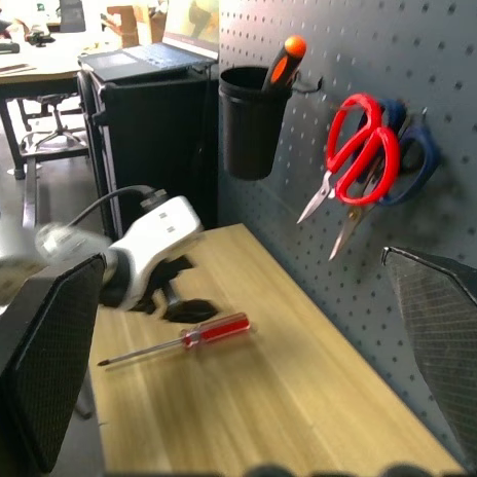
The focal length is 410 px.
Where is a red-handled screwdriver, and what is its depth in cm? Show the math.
Position in the image: (280, 76)
Opposite edges: (274, 89), (300, 36)
Size in the image = √((300 - 274)² + (89 - 36)²) = 59 px
Actual size ≈ 5.4 cm
Depth = focal length × actual size / size in the image = 410 × 5.4 / 59 = 37.5 cm
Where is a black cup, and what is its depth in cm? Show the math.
Position in the image: (252, 112)
Opposite edges: (223, 123), (281, 123)
Size in the image = 281 - 223 = 58 px
Actual size ≈ 6.4 cm
Depth = focal length × actual size / size in the image = 410 × 6.4 / 58 = 45.2 cm
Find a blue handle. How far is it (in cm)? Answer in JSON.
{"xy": [416, 135], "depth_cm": 28.4}
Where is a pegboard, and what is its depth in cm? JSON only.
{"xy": [449, 49], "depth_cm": 28.6}
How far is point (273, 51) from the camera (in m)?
0.514
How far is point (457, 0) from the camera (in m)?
0.275
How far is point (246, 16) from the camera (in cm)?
57.1
